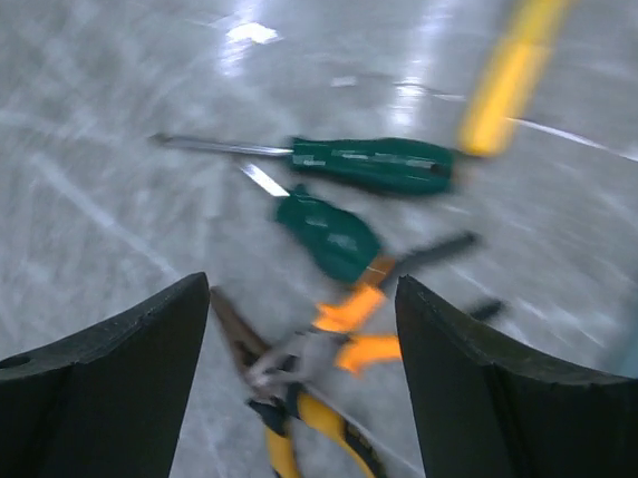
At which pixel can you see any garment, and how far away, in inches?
Garment not found
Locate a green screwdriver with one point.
column 328, row 235
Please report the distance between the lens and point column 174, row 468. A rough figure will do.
10 inches
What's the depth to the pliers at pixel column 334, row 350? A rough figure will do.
9 inches
